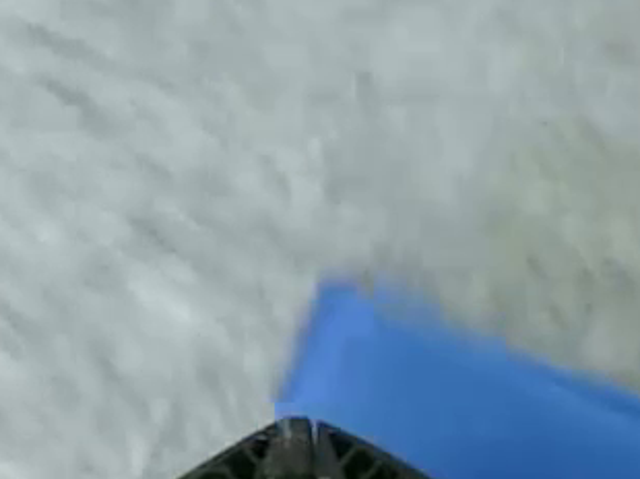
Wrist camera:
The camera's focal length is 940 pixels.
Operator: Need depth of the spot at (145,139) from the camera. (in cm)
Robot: approximately 18 centimeters
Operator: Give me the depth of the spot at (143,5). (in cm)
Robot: approximately 17 centimeters
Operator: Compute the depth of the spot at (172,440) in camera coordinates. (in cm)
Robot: approximately 18 centimeters
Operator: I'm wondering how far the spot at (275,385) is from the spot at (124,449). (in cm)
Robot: approximately 3 centimeters
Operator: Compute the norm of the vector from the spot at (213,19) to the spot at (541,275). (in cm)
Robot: approximately 8 centimeters
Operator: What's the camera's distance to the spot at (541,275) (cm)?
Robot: approximately 18 centimeters
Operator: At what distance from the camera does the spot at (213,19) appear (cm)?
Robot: approximately 17 centimeters
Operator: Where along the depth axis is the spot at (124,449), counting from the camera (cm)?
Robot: approximately 18 centimeters
